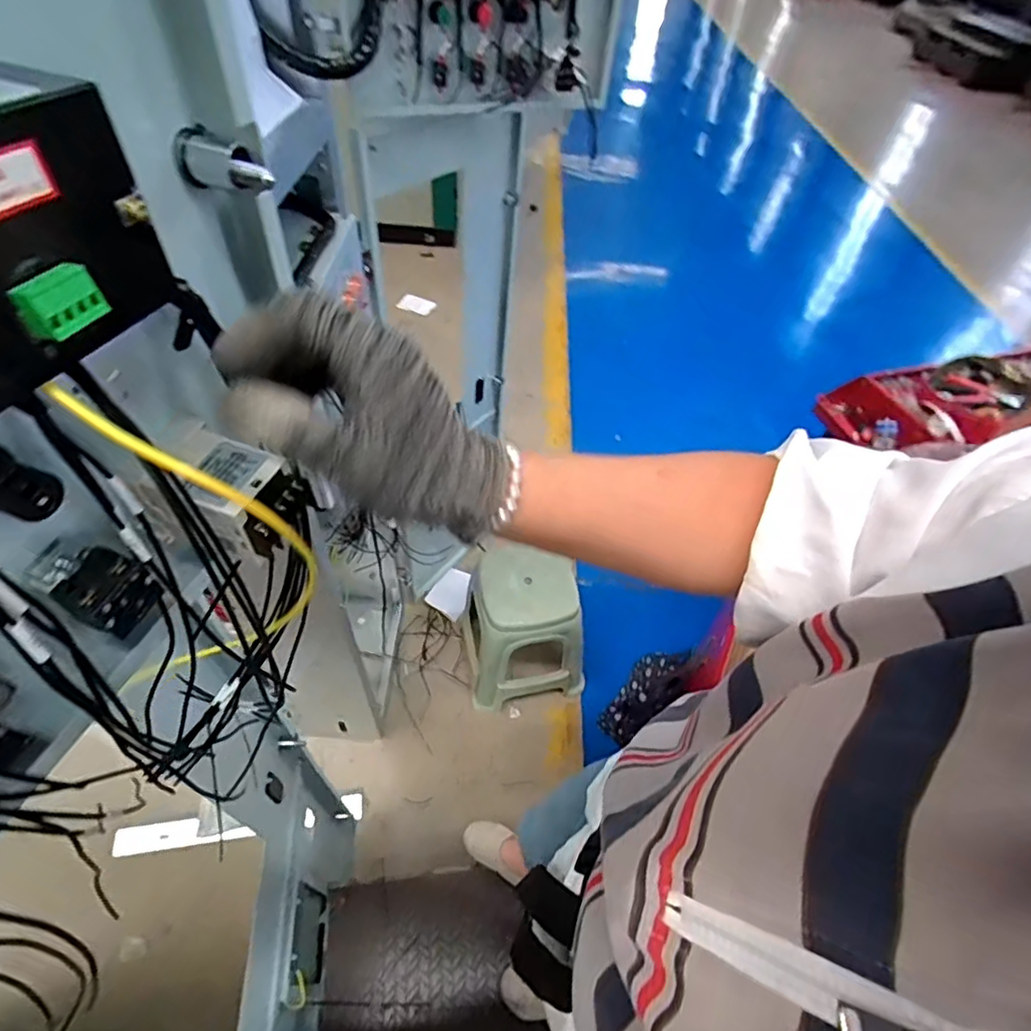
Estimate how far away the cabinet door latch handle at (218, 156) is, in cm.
26.9
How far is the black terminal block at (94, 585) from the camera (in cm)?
26.7
